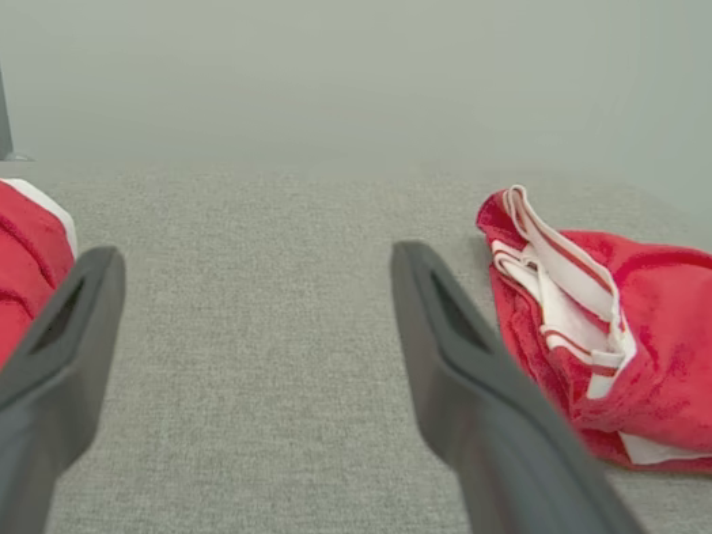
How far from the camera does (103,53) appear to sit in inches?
27.27

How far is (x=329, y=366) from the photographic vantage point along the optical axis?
0.992ft

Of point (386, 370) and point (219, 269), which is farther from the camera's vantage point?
point (219, 269)

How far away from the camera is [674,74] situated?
818mm

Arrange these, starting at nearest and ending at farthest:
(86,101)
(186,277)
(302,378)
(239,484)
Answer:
(239,484)
(302,378)
(186,277)
(86,101)

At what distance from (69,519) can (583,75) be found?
0.742 meters

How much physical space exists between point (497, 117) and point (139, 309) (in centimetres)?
59.9

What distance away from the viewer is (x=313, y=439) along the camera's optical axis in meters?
0.268

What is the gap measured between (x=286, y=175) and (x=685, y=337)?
10.02 inches

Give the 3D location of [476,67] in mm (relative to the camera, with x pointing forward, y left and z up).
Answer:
(773, -132, 224)

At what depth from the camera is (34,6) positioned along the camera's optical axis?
0.652m

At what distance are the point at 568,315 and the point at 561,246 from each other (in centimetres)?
3.7

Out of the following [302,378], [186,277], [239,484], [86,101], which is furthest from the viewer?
[86,101]

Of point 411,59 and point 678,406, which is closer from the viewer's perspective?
point 678,406

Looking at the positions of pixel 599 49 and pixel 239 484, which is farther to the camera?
pixel 599 49

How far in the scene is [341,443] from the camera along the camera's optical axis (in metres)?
0.269

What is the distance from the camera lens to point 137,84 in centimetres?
71.8

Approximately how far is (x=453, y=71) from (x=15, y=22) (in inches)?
19.22

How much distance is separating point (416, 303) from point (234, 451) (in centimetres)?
18.0

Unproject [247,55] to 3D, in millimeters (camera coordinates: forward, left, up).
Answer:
(720, 118, 233)

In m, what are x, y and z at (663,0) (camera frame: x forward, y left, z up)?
(0.766, -0.328, 0.288)

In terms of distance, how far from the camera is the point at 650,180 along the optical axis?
0.897 meters

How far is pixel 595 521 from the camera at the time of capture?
0.230 feet
